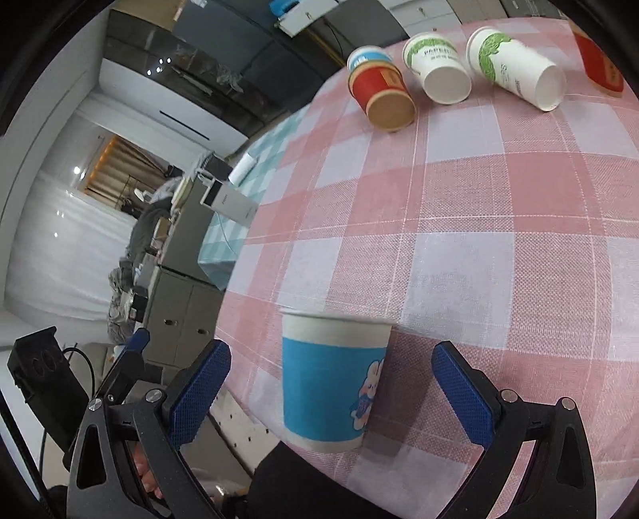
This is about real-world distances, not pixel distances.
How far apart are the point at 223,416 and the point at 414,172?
5.208 ft

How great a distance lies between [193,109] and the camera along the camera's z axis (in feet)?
7.558

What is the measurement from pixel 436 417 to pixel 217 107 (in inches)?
132.83

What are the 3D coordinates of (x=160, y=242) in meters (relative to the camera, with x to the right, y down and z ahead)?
(-0.835, -0.158, 1.015)

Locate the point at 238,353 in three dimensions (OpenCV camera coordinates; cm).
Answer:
(-11.8, 10.5, 29.7)

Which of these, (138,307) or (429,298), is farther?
(138,307)

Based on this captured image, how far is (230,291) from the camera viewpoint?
381 millimetres

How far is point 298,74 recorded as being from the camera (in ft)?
5.111

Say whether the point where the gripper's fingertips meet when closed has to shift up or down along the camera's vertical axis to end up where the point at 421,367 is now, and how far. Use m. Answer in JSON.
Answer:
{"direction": "down", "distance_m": 0.024}

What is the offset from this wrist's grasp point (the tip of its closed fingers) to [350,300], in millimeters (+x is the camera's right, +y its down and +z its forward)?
(19, -15, 75)

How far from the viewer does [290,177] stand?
0.382m

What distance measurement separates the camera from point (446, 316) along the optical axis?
0.472ft

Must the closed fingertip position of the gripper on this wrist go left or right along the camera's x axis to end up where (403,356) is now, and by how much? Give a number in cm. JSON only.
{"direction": "right", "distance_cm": 5.0}

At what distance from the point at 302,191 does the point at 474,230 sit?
0.814 feet

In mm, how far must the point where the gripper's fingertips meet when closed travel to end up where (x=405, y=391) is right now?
66

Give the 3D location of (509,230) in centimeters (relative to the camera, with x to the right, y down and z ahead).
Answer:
(12.1, -2.9, 12.9)

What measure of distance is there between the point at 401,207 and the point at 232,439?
148.6 centimetres

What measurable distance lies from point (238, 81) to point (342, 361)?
2875mm

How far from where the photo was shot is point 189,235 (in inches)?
42.35

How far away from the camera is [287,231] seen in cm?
31.8

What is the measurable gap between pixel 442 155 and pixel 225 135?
3567 mm

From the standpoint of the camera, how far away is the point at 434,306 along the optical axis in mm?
152

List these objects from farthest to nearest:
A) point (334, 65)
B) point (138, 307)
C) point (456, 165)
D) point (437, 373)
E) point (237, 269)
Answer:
point (334, 65) → point (138, 307) → point (237, 269) → point (456, 165) → point (437, 373)

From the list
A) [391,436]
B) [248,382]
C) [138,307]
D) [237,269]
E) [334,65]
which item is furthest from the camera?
[334,65]

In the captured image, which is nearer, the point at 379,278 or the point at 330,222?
the point at 379,278

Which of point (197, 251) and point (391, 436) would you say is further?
point (197, 251)

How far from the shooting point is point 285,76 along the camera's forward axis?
62.67 inches
